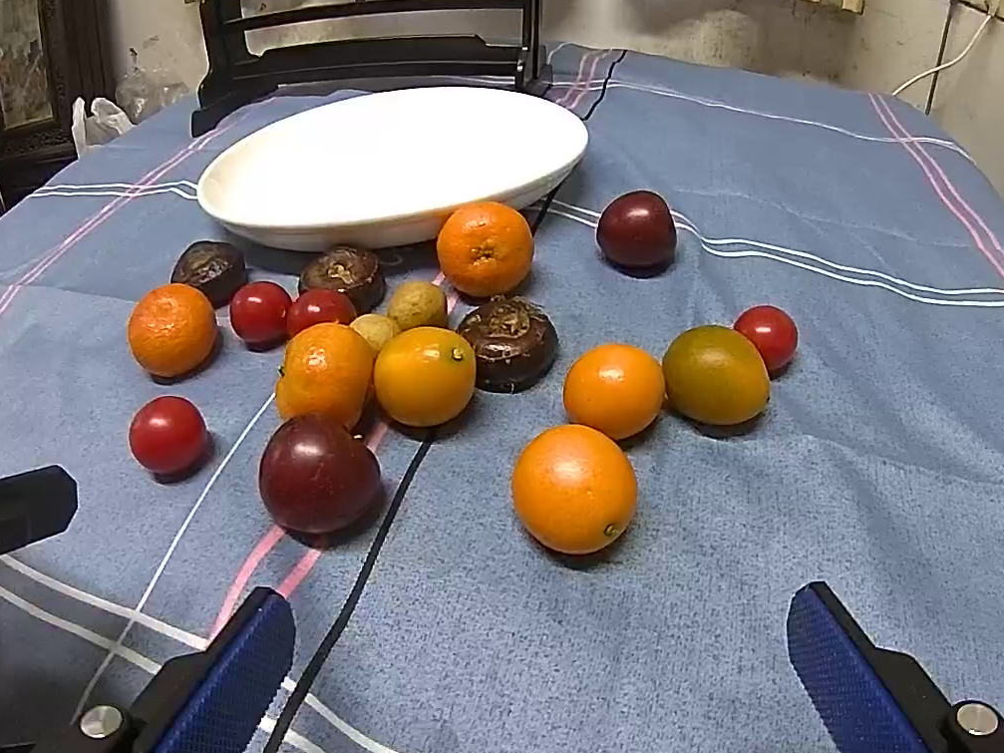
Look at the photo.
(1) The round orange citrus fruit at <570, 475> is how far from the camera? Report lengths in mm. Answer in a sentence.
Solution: The range from the camera to the round orange citrus fruit at <570, 475> is 175 mm.
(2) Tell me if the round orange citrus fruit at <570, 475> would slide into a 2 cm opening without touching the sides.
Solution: nope
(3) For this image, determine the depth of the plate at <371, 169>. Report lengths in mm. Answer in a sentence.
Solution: The camera is separated from the plate at <371, 169> by 396 mm.
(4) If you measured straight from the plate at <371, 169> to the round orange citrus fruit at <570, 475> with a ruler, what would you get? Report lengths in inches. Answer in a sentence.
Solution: As the crow flies, the plate at <371, 169> to the round orange citrus fruit at <570, 475> is 12.6 in.
